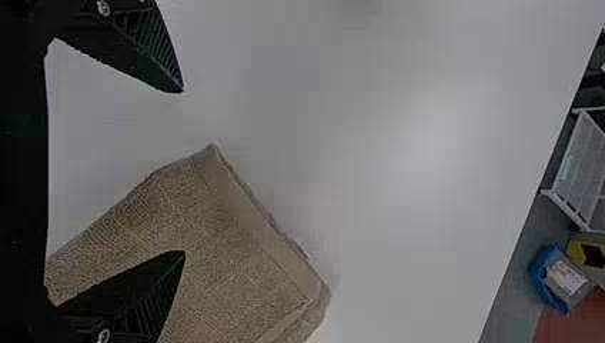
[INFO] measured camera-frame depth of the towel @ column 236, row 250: 23.9 centimetres
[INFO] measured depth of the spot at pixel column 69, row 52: 22.2 centimetres
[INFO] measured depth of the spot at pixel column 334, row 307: 30.0 centimetres
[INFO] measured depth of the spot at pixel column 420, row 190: 34.2 centimetres
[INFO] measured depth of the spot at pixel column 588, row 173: 170.3 centimetres
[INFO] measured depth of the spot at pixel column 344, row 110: 30.8 centimetres
